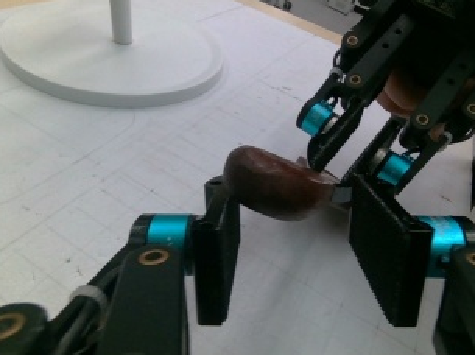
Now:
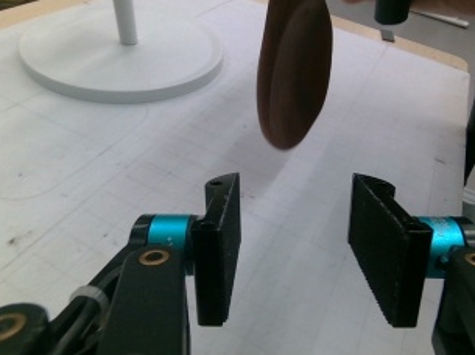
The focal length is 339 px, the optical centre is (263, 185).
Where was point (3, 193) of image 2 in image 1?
out of view
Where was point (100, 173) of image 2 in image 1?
[72, 185]
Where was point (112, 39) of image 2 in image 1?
[104, 36]
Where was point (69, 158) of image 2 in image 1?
[38, 164]
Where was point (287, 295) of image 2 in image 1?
[274, 347]
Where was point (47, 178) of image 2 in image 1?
[9, 186]
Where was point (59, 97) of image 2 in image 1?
[38, 94]
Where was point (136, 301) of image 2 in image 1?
on the gripper
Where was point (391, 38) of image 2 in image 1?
hidden
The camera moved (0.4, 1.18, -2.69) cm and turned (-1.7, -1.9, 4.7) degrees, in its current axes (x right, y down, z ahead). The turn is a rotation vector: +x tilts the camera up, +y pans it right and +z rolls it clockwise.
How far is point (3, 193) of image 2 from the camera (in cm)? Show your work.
In image 1: out of view, so can't triangulate
Estimated depth ≈ 22.6 cm
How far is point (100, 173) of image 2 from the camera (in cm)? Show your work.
In image 1: (72, 185)
Lens distortion: small
With the camera's turn undone = (72, 185) rotated by (1.7, 1.9, -4.7) degrees = (87, 190)
Parallax in y = 190 − 173 = 17 px
Pixels from centre = 190 − 185 = 5 px
Depth = (focal length × move down − pixels from centre × move ahead) / parallax = (339 × 1.18 − 5 × (-2.69)) / 17 = (400.02 − (-13.45)) / 17 = 413.47 / 17 = 24.3 cm
